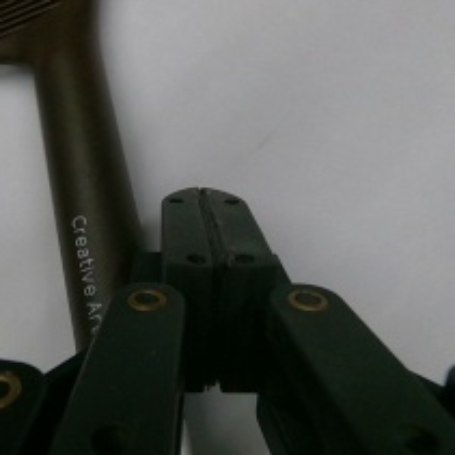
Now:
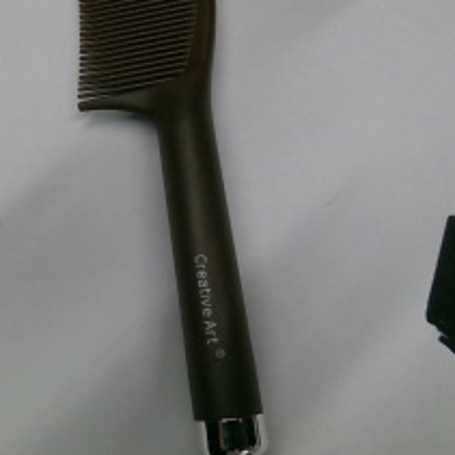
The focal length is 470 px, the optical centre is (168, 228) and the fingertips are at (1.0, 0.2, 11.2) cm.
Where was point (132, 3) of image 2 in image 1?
out of view
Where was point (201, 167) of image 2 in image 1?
[82, 110]
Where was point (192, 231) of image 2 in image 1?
[74, 187]
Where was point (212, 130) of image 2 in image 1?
[99, 67]
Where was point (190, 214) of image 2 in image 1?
[69, 168]
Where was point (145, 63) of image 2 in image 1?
[17, 4]
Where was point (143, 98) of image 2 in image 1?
[13, 42]
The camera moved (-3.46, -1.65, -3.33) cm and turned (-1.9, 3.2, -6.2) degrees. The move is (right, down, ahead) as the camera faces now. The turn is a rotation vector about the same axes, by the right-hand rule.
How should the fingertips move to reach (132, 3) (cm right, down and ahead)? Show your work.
Match in image 1: out of view, so can't triangulate
Depth: about 17.1 cm
Right of the camera = (x - centre x) * depth / focal length = (132 - 168) * 17.1 / 470 = -1.3 cm
Down from the camera = (y - centre y) * depth / focal length = (3 - 228) * 17.1 / 470 = -8.2 cm
From the fingertips = (right, down, depth) - fingertips = (-1.3, -8.2, 17.1) - (1.0, 0.2, 11.2) = (-2.3, -8.4, 5.9) cm
Is that point where the fingertips would close? no
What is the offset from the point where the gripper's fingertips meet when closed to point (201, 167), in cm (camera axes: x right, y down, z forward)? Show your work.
Match in image 1: (82, 110)
Lens distortion: small
Corrected for the turn = (82, 110) rotated by (1.9, -3.2, 6.2) degrees = (68, 82)
Shift in x = 68 - 201 = -133 px
Pixels from centre = 68 - 168 = -100 px
Depth = (focal length * move right - pixels from centre * move ahead) / shift = (470 * (-3.46) - (-100) * (-3.33)) / (-133) = (-1626.2 - 333) / (-133) = -1959.2 / (-133) = 14.7 cm
Right of the camera = (x - centre x) * depth / focal length = (201 - 168) * 14.7 / 470 = 1.0 cm
Down from the camera = (y - centre y) * depth / focal length = (167 - 228) * 14.7 / 470 = -1.9 cm
From the fingertips = (right, down, depth) - fingertips = (1.0, -1.9, 14.7) - (1.0, 0.2, 11.2) = (0.0, -2.1, 3.5) cm
Is that point where the fingertips would close? no
